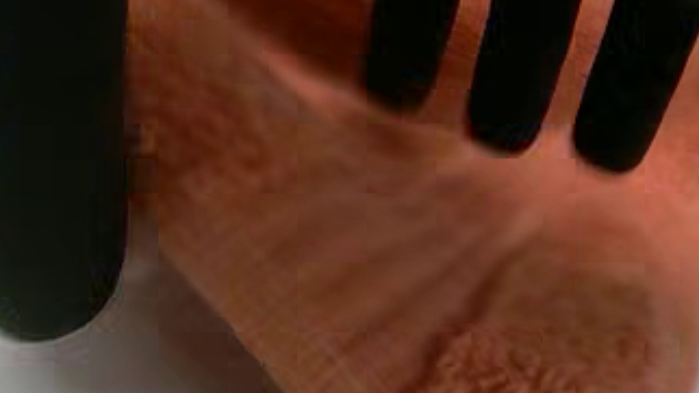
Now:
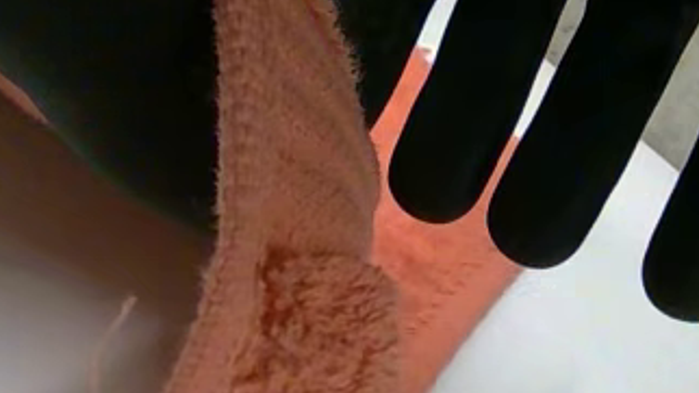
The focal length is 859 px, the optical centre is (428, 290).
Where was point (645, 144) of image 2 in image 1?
out of view
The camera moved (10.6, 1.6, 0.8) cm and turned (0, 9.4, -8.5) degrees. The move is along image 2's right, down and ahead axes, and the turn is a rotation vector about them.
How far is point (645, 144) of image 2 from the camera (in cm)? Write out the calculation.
Match in image 1: out of view, so can't triangulate
Depth by eye ≈ 62.1 cm
